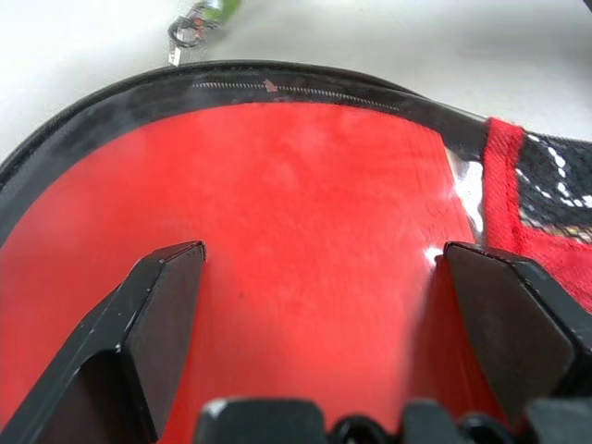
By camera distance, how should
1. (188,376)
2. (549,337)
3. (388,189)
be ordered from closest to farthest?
(549,337) → (188,376) → (388,189)

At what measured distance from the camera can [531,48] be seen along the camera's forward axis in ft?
0.534

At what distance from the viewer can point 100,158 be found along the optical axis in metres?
0.123

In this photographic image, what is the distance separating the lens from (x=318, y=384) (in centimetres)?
8.7

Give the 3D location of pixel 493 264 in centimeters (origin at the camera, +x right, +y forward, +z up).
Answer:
(4.3, 7.9, -0.9)

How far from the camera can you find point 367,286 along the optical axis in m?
0.100

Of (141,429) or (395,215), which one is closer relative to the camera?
(141,429)

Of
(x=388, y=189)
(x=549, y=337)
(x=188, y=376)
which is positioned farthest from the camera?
(x=388, y=189)

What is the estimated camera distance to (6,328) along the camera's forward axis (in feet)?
0.303

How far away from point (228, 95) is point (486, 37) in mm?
124

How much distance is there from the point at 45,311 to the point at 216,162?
0.065 meters

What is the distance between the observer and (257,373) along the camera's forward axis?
3.49 inches

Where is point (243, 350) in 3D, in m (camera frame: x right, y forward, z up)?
(-0.013, 0.091, -0.032)

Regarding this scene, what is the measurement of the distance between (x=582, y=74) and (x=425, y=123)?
83 millimetres

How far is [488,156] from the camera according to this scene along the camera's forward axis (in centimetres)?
12.1

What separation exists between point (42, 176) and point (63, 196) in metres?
0.011

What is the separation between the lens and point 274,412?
53 mm

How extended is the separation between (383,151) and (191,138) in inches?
2.64

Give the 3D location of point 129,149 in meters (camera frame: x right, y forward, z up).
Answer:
(-0.057, 0.125, 0.026)

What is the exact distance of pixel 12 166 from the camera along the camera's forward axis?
11.2cm

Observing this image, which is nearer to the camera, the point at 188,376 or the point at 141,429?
the point at 141,429

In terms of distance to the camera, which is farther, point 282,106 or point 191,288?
point 282,106

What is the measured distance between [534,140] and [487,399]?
0.086 meters
